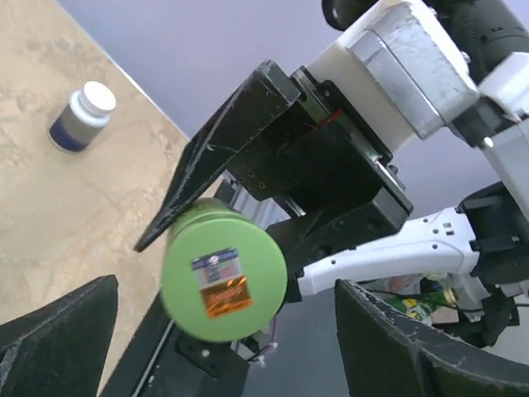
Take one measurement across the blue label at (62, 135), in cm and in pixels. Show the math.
Actual size ~ 4.2 cm
Endpoints: (52, 125), (78, 151)
Size in the image = sqrt((78 - 52)**2 + (151 - 125)**2) = 37 px
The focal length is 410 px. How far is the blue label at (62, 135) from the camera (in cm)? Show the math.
Distance from the camera = focal length * actual size / size in the image = 410 * 4.2 / 37 = 46.5 cm
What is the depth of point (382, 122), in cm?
18.3
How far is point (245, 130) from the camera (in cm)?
19.1
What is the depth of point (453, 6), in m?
0.216
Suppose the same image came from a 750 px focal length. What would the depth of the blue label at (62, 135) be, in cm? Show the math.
Distance from the camera = focal length * actual size / size in the image = 750 * 4.2 / 37 = 85.1 cm
